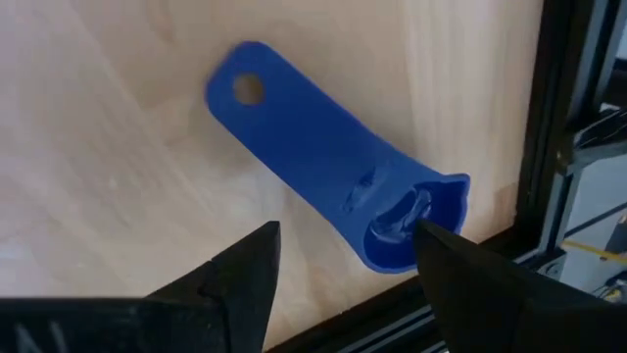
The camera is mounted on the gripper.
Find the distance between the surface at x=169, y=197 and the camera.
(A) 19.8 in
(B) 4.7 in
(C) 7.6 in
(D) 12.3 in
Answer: B
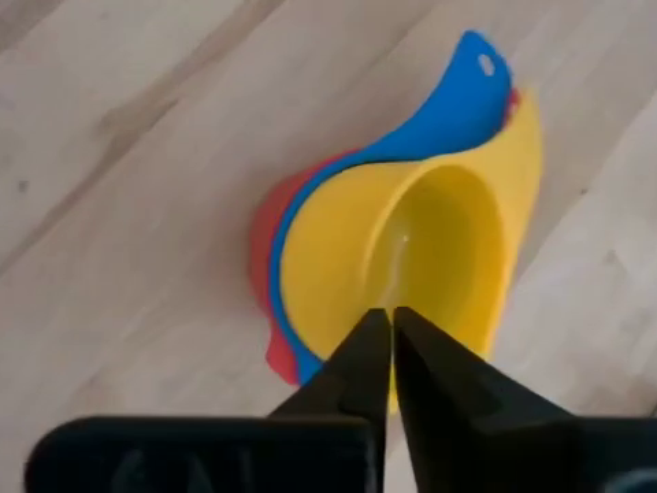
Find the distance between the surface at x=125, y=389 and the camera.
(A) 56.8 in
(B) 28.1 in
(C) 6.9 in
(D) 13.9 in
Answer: C
